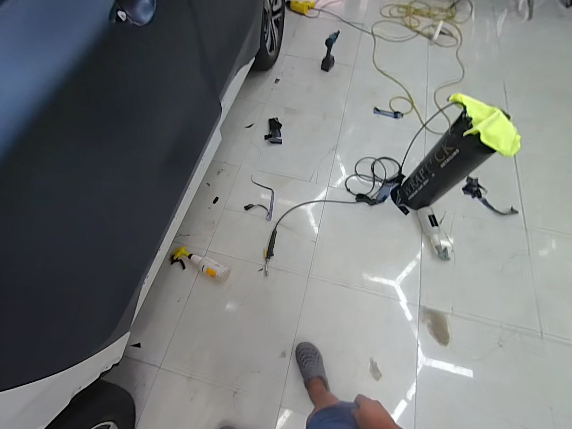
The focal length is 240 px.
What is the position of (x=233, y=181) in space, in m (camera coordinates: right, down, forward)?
(-0.342, -0.212, 1.560)

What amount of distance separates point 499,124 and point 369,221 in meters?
0.759

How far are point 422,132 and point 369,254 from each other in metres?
1.034

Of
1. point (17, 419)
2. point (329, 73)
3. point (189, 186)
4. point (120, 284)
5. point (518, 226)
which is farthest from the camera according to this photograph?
point (329, 73)

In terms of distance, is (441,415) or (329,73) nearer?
(441,415)

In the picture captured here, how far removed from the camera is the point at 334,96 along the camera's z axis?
74.18 inches

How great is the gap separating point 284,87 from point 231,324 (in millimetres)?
1741

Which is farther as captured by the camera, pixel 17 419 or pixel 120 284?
pixel 120 284

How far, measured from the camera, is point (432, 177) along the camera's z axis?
3.997 ft

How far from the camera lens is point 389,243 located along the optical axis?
1475mm

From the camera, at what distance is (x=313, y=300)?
129.7cm

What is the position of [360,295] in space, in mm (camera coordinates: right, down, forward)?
(407, 443, 1317)

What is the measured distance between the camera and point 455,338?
1.219m

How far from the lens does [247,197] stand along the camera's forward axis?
1531 millimetres

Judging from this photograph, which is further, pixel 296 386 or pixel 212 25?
pixel 296 386

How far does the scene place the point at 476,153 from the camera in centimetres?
100.2

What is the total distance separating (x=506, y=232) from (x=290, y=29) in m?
2.334

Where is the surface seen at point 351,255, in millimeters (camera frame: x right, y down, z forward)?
(381, 237, 1407)

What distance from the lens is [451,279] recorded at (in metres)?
1.339

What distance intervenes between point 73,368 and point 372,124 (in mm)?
2014

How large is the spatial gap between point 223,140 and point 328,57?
1104mm

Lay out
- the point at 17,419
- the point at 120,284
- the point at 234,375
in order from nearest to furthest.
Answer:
the point at 17,419 → the point at 120,284 → the point at 234,375

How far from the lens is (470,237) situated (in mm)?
1415
